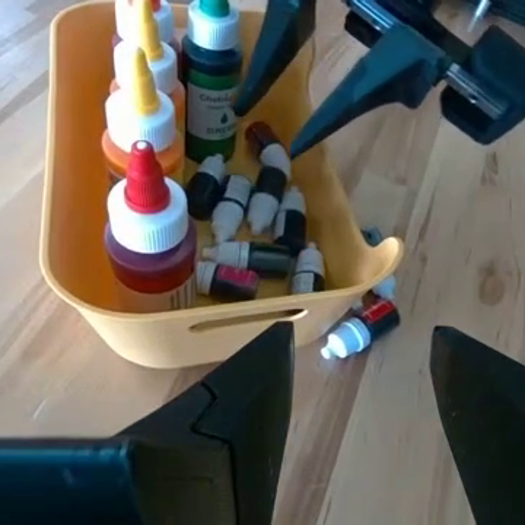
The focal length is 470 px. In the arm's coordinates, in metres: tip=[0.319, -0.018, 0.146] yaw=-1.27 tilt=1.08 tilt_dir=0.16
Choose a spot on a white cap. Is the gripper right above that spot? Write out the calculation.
White cap: pixel (213, 34)
Spot straight below the gripper: (271, 504)
Error right in the picture: about -0.064 m
Error up in the picture: about 0.189 m
Picture right, in the arm's axes = (cos(yaw), sin(yaw)) = (cos(-1.27), sin(-1.27)) = (0.296, -0.955)
Picture up, in the arm's axes = (-sin(yaw), cos(yaw)) = (0.955, 0.296)
Move = error right * picture right + error up * picture up = -0.064 * (0.296, -0.955) + 0.189 * (0.955, 0.296) = (0.162, 0.117) m
Target = tip + move = (0.319, -0.018) + (0.162, 0.117) = (0.481, 0.099) m
Length of the move = sqrt(0.162^2 + 0.117^2) = 0.200 m
Lined up (within 0.02 m)? 0.200 >= 0.02, so no
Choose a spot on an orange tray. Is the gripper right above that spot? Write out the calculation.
Orange tray: pixel (184, 337)
Spot straight below the gripper: (271, 504)
Error right in the picture: about -0.048 m
Error up in the picture: about 0.043 m
Picture right, in the arm's axes = (cos(yaw), sin(yaw)) = (cos(-1.27), sin(-1.27)) = (0.296, -0.955)
Picture up, in the arm's axes = (-sin(yaw), cos(yaw)) = (0.955, 0.296)
Move = error right * picture right + error up * picture up = -0.048 * (0.296, -0.955) + 0.043 * (0.955, 0.296) = (0.027, 0.059) m
Target = tip + move = (0.319, -0.018) + (0.027, 0.059) = (0.346, 0.041) m
Length of the move = sqrt(0.027^2 + 0.059^2) = 0.065 m
Lined up (within 0.02 m)? 0.065 >= 0.02, so no
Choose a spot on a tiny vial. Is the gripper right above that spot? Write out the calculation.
Tiny vial: pixel (229, 209)
Spot straight below the gripper: (271, 504)
Error right in the picture: about -0.042 m
Error up in the picture: about 0.148 m
Picture right, in the arm's axes = (cos(yaw), sin(yaw)) = (cos(-1.27), sin(-1.27)) = (0.296, -0.955)
Picture up, in the arm's axes = (-sin(yaw), cos(yaw)) = (0.955, 0.296)
Move = error right * picture right + error up * picture up = -0.042 * (0.296, -0.955) + 0.148 * (0.955, 0.296) = (0.129, 0.084) m
Target = tip + move = (0.319, -0.018) + (0.129, 0.084) = (0.448, 0.066) m
Length of the move = sqrt(0.129^2 + 0.084^2) = 0.154 m
Lined up (within 0.02 m)? 0.154 >= 0.02, so no
